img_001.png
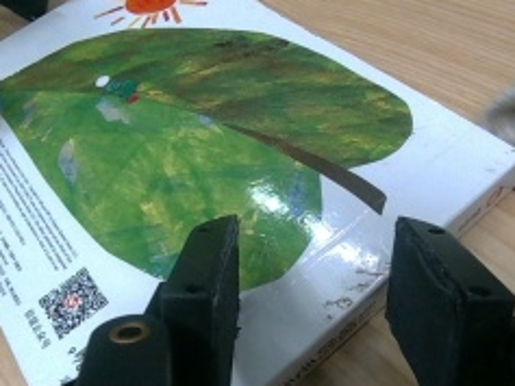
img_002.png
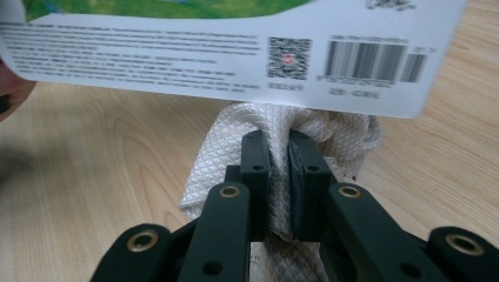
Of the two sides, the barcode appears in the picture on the right.
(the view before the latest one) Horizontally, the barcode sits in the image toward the left.
